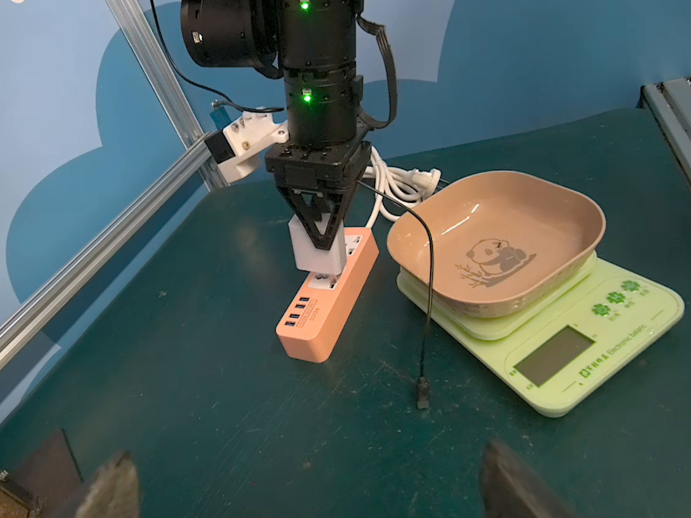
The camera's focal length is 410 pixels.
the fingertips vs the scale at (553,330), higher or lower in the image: lower
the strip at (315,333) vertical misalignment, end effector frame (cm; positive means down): 16.0
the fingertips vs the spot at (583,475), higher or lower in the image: higher
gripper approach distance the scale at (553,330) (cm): 16.8
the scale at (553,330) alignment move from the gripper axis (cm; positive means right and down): (17.9, 11.3)
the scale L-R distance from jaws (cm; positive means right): 17.9
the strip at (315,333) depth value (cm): 36.3
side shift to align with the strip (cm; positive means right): 0.8
